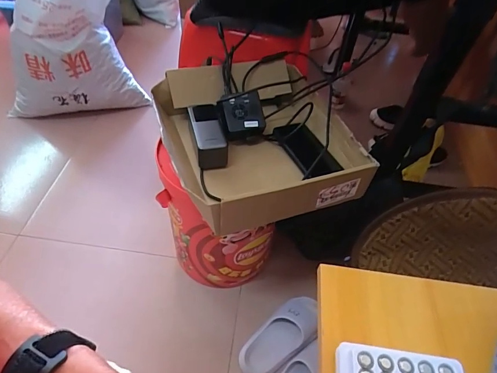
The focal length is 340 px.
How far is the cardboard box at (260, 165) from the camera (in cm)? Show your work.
Opposite edges: (171, 162), (337, 114)
Actual size ≈ 32.4 cm
Size in pixels = sqrt((337 - 171)^2 + (162 - 114)^2) = 173 px
Depth = focal length * actual size / size in pixels = 340 * 32.4 / 173 = 63.7 cm
